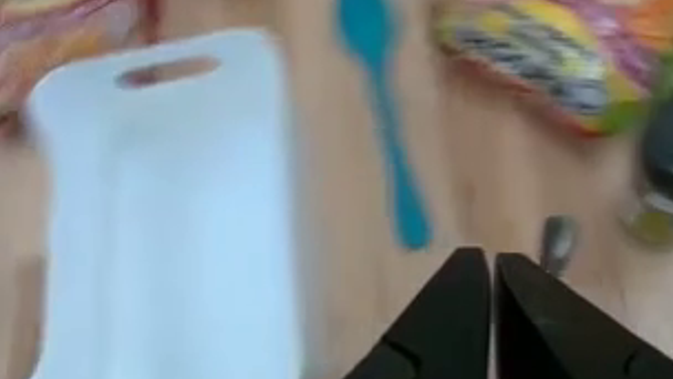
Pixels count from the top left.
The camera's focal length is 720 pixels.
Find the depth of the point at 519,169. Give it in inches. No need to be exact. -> 16
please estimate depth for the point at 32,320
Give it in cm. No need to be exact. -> 44
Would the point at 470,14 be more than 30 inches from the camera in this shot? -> nope
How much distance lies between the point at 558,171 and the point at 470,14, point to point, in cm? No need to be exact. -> 10
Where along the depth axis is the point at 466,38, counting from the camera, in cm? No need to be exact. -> 40
